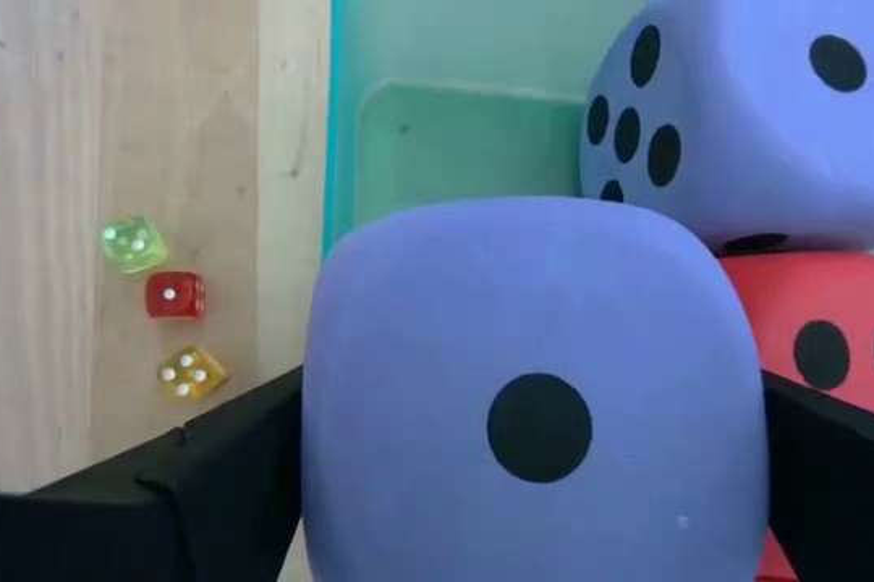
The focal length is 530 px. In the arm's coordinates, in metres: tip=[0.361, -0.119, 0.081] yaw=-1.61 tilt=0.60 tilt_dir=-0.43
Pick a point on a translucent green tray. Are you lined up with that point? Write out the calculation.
Translucent green tray: pixel (434, 146)
Where the gripper would land if lowered straight down: (522, 384)
Gap right in the picture ≈ -0.005 m
Gap up in the picture ≈ 0.089 m
Picture right, in the arm's axes = (cos(yaw), sin(yaw)) = (cos(-1.61), sin(-1.61)) = (-0.039, -0.999)
Picture up, in the arm's axes = (-sin(yaw), cos(yaw)) = (0.999, -0.039)
Move = gap right · picture right + gap up · picture up = -0.005 · (-0.039, -0.999) + 0.089 · (0.999, -0.039) = (0.089, 0.002) m
Goal = tip + move = (0.361, -0.119) + (0.089, 0.002) = (0.450, -0.117) m
Distance to move = √(0.089² + 0.002²) = 0.089 m
Lined up (within 0.02 m)? 0.089 ≥ 0.02, so no
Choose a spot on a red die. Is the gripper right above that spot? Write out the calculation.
Red die: pixel (848, 356)
Where the gripper would land if lowered straight down: (522, 384)
Gap right in the picture ≈ 0.081 m
Gap up in the picture ≈ 0.007 m
Picture right, in the arm's axes = (cos(yaw), sin(yaw)) = (cos(-1.61), sin(-1.61)) = (-0.039, -0.999)
Picture up, in the arm's axes = (-sin(yaw), cos(yaw)) = (0.999, -0.039)
Move = gap right · picture right + gap up · picture up = 0.081 · (-0.039, -0.999) + 0.007 · (0.999, -0.039) = (0.004, -0.081) m
Goal = tip + move = (0.361, -0.119) + (0.004, -0.081) = (0.365, -0.200) m
Distance to move = √(0.004² + (-0.081)²) = 0.081 m
Lined up (within 0.02 m)? 0.081 ≥ 0.02, so no
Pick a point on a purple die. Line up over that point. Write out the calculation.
Purple die: pixel (541, 403)
Where the gripper would land if lowered straight down: (522, 384)
Gap right in the picture ≈ -0.007 m, ignoring height (the point only appears right of the landing spot because of the viewpoint)
Gap up in the picture ≈ -0.003 m
Picture right, in the arm's axes = (cos(yaw), sin(yaw)) = (cos(-1.61), sin(-1.61)) = (-0.039, -0.999)
Picture up, in the arm's axes = (-sin(yaw), cos(yaw)) = (0.999, -0.039)
Move = gap right · picture right + gap up · picture up = -0.007 · (-0.039, -0.999) + (-0.003) · (0.999, -0.039) = (-0.003, 0.007) m
Goal = tip + move = (0.361, -0.119) + (-0.003, 0.007) = (0.358, -0.112) m
Distance to move = √((-0.003)² + 0.007²) = 0.008 m
Lined up already (within 0.02 m)? 0.008 < 0.02, so yes
